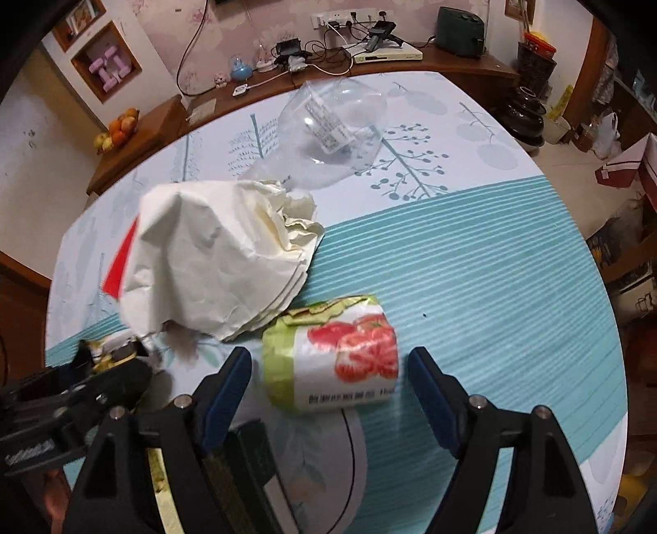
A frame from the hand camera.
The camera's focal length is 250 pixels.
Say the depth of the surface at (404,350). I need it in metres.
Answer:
0.126 m
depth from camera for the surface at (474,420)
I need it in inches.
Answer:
2.5 in
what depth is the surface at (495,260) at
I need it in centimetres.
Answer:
13.3 cm
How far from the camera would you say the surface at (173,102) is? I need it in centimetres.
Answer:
73.2 cm
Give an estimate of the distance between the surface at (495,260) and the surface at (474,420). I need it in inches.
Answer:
4.3 in
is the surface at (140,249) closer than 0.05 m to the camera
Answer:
No
